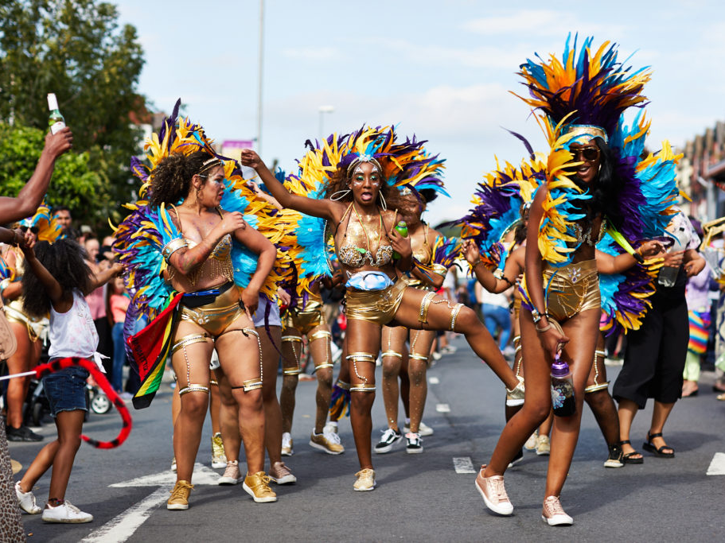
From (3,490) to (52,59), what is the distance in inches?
1149

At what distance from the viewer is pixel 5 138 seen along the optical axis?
2518cm

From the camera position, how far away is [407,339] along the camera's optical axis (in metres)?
9.59

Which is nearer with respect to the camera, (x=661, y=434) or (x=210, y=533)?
(x=210, y=533)

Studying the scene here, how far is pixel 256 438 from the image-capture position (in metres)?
6.56

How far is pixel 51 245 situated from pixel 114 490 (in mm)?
1644

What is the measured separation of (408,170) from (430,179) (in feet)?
1.46

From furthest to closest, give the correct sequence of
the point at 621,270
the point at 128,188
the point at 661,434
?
1. the point at 128,188
2. the point at 661,434
3. the point at 621,270

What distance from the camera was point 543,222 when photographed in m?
5.67

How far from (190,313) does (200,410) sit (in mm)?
572

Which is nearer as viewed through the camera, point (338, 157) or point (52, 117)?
point (52, 117)

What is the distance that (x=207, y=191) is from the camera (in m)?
6.69

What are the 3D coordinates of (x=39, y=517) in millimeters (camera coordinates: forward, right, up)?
(6206, -1820, -1390)

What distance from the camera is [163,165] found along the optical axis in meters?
6.87

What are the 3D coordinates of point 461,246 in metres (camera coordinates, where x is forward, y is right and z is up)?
(8.67, 0.78, 0.20)

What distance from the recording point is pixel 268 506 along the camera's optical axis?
6438mm

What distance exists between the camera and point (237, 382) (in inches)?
257

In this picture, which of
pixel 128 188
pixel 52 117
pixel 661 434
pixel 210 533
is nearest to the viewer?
pixel 52 117

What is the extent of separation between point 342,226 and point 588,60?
1.94 meters

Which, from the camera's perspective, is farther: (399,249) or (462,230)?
(462,230)

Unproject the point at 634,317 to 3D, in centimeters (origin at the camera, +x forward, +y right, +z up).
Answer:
(731, 182, -31)

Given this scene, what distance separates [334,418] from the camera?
888 centimetres

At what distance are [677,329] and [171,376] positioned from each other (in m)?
9.77
